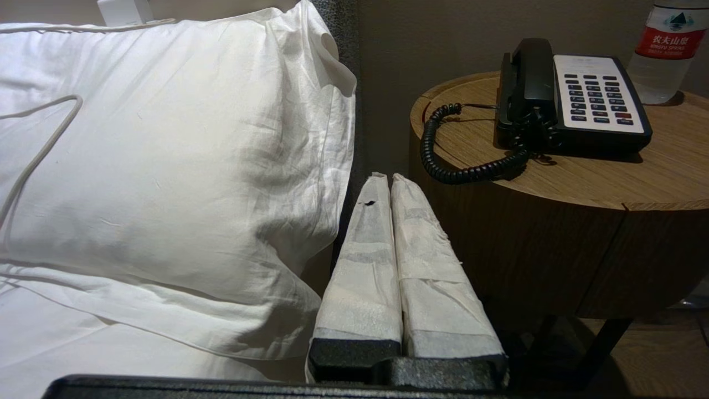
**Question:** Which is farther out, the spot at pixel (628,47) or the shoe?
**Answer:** I can't spot any shoe.

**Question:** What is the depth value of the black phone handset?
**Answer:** Depth: 42.2 cm.

